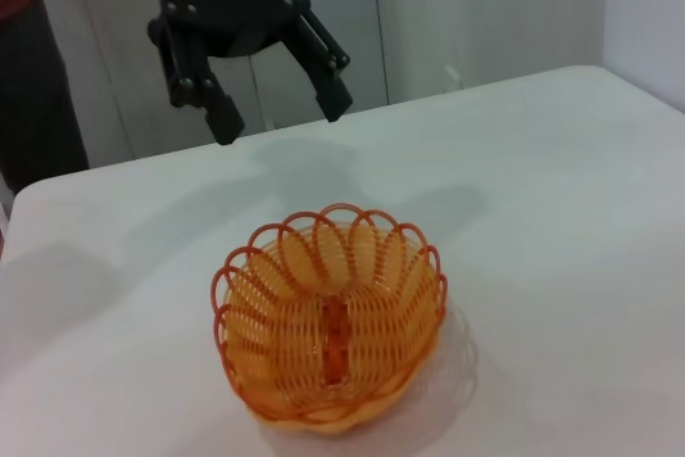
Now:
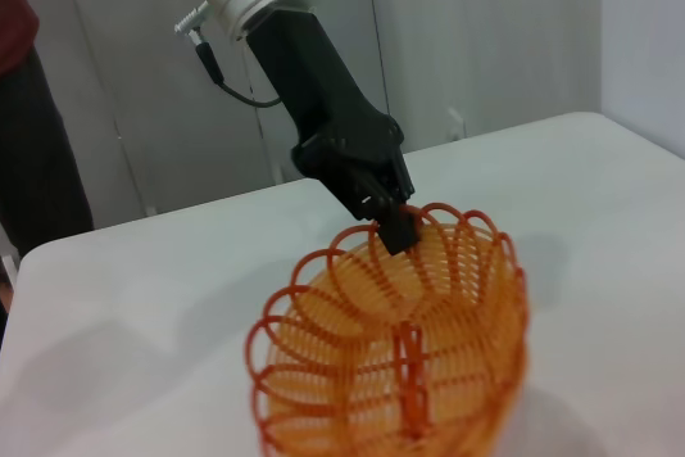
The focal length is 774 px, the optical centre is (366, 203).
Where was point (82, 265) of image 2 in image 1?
[77, 201]
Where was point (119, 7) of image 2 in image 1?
out of view
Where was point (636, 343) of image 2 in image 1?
[626, 287]
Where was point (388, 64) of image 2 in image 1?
[384, 18]
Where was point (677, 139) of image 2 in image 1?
[675, 92]
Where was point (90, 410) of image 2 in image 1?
[85, 339]
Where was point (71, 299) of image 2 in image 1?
[65, 234]
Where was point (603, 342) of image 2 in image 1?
[594, 285]
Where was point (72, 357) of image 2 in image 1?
[67, 289]
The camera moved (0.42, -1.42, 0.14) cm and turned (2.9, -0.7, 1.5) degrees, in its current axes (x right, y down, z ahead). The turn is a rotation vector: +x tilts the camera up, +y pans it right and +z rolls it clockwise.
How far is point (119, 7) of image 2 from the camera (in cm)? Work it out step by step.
In image 1: out of view, so can't triangulate
Depth by eye ~ 179.6 cm
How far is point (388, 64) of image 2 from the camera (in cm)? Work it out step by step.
In image 1: (384, 18)
Lens distortion: small
Corrected for the turn = (384, 18) rotated by (-2.9, 0.7, -1.5) degrees = (389, 58)
Shift in y = 58 - 64 = -6 px, too small to triangulate
Depth by eye ~ 191.2 cm
